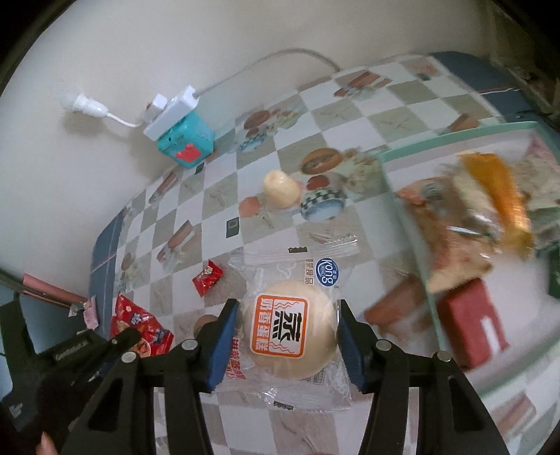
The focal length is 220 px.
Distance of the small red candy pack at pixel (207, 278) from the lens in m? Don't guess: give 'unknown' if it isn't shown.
I'd say 0.238m.
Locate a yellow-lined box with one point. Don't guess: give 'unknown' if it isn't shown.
unknown
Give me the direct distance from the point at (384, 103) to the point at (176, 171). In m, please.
approx 0.405m
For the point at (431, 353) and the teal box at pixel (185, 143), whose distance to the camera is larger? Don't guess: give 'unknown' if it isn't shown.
The teal box at pixel (185, 143) is more distant.
